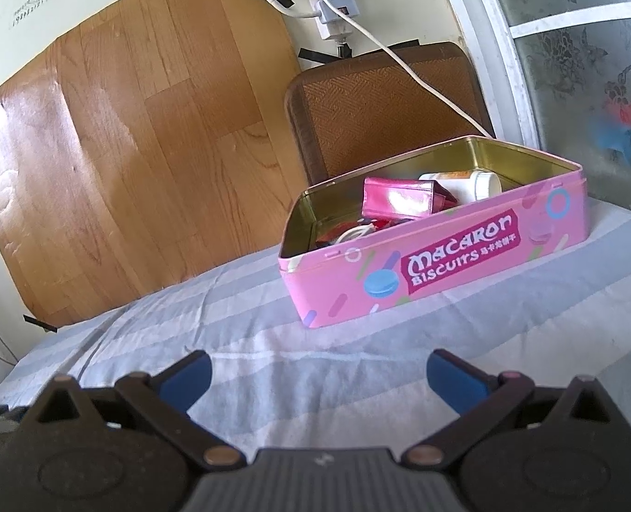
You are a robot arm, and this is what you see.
which of the surface at (561, 125) and the surface at (444, 245) does the camera see from farther away
Format: JSON
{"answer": "surface at (561, 125)"}
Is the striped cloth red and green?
No, the striped cloth is grey-blue and white.
Give me the range from the camera to the surface at (489, 107). In cm, please. Format: JSON
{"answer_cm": 56.2}
Depth of the pink biscuit tin at (435, 270) from the viewer? In cm, please. Format: JSON
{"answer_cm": 27.2}
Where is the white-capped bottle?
It is inside the open macaron biscuits tin, next to a shiny pink packet.
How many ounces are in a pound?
There are 16 ounces in a pound.
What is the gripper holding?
The gripper isn't holding anything; its jaws are open and empty.
